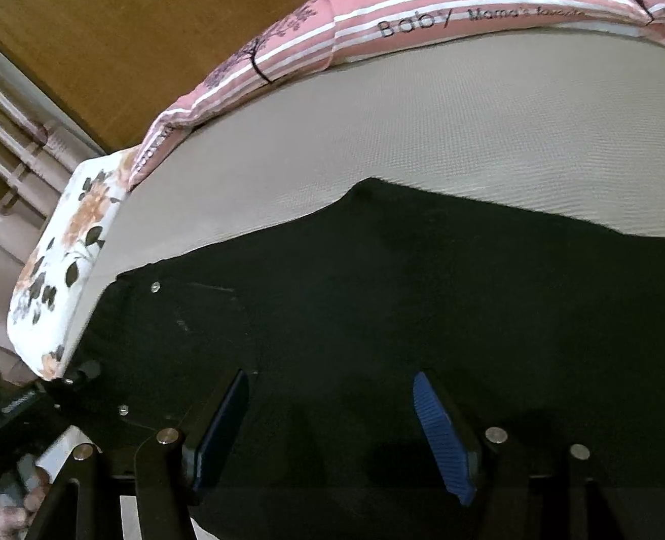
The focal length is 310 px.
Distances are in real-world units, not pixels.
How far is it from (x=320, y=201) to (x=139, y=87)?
81.8 cm

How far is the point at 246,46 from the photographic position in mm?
414

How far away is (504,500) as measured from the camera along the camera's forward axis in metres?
0.045

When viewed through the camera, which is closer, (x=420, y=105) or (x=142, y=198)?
(x=420, y=105)

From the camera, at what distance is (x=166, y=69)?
0.597m

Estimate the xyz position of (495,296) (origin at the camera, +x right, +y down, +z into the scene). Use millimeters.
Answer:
(82, 12, 141)

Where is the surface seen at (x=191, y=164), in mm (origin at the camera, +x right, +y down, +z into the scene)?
(-229, -176, 452)

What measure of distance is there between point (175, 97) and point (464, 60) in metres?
0.751

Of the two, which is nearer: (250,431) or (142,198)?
(250,431)

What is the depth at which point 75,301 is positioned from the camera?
0.468 meters

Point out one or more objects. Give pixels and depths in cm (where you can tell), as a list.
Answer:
- white floral pillow (64, 263): 49.8 cm
- pink striped pillow (434, 15)
- black pants (434, 314): 15.2 cm
- pale textured bed sheet (434, 137): 22.6 cm
- wooden headboard (130, 15)

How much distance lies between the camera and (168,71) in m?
0.603

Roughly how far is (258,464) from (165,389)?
10.5 cm

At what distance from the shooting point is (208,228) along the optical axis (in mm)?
317

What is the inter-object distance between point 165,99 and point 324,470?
93.4 cm

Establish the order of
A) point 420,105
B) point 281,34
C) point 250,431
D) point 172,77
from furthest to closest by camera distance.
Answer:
1. point 172,77
2. point 281,34
3. point 420,105
4. point 250,431

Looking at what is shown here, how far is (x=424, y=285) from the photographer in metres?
0.161

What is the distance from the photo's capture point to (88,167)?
0.674 metres
